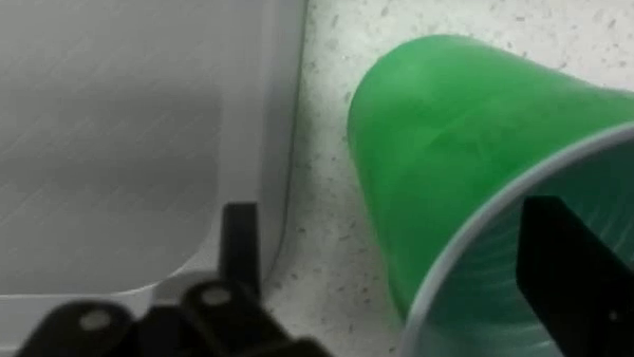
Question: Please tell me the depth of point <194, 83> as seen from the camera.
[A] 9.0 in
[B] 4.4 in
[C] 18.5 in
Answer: [A] 9.0 in

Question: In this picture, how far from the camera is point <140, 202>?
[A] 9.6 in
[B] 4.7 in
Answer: [A] 9.6 in

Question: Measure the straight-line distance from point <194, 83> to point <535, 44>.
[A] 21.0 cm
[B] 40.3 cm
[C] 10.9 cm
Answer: [C] 10.9 cm

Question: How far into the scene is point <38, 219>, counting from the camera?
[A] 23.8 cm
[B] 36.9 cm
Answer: [A] 23.8 cm

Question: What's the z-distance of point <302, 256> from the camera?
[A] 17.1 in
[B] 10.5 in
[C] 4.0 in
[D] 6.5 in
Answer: [B] 10.5 in

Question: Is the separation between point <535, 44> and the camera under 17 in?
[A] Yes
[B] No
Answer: [A] Yes

